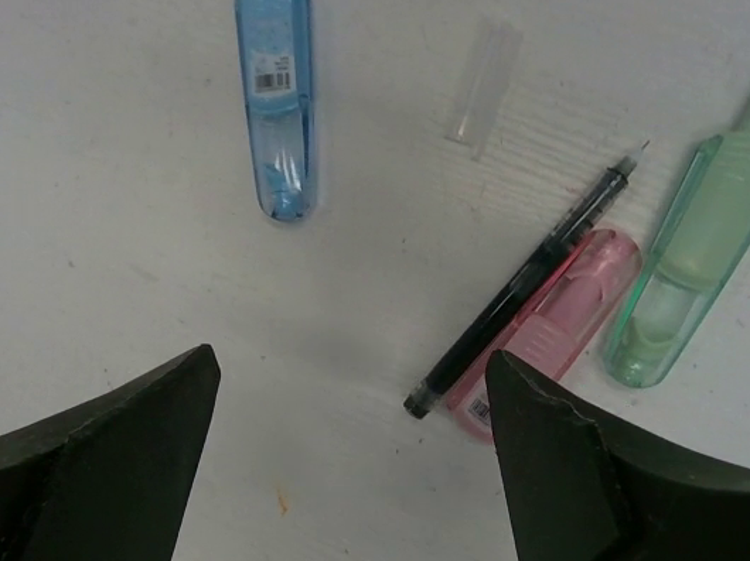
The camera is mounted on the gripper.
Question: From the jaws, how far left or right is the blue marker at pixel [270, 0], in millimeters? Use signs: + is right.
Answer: -30

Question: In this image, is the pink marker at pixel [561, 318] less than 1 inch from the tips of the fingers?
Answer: no

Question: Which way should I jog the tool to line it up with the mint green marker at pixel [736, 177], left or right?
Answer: right

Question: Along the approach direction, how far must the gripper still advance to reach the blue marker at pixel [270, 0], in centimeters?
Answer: 12.1

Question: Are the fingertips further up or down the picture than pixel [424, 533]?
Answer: up

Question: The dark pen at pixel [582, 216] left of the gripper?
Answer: no

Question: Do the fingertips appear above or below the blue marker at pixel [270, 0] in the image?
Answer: below

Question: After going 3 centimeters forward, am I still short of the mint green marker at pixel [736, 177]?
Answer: yes

